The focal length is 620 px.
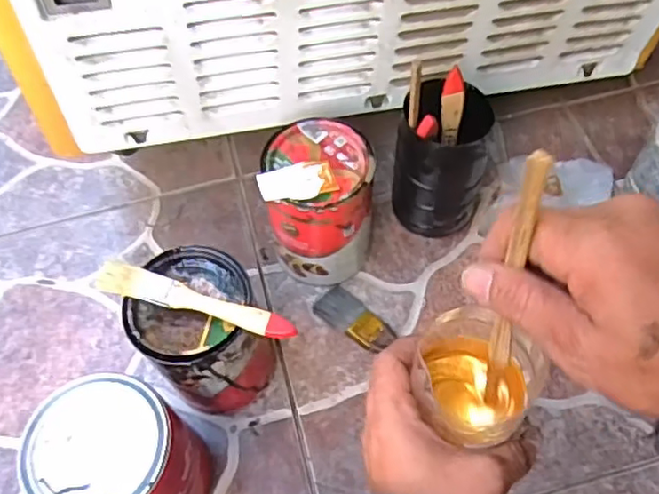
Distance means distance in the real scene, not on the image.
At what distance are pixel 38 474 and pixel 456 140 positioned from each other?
442 mm

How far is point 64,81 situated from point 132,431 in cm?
29.0

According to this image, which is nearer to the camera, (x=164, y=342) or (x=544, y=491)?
(x=164, y=342)

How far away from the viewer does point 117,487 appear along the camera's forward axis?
1.397 ft

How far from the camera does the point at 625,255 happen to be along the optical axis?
0.692 ft

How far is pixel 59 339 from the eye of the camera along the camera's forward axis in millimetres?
625

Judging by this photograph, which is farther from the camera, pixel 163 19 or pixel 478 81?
pixel 478 81

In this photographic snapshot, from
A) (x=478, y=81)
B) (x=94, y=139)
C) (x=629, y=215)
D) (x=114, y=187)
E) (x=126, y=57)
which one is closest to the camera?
(x=629, y=215)

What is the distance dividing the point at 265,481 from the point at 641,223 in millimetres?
416

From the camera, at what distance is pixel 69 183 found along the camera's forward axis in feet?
2.392

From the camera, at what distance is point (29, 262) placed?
67.4cm

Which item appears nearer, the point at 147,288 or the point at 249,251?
the point at 147,288

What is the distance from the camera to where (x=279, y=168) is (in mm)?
555

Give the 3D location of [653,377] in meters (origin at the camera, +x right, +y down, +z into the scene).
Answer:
(0.107, 0.043, 0.206)

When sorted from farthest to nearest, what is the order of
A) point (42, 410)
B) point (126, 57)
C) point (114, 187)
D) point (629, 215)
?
point (114, 187) > point (126, 57) > point (42, 410) > point (629, 215)

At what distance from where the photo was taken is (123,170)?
0.729 m

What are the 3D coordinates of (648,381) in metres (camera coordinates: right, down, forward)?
(0.107, 0.045, 0.207)

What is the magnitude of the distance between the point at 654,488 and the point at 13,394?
0.586 meters

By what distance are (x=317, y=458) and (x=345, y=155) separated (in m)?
0.270

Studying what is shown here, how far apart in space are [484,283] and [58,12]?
387 mm

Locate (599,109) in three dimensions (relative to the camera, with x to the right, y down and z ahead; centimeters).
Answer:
(32.8, -16.6, 75.3)

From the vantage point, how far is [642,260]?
20.9cm

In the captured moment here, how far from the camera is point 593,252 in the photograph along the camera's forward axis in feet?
0.705
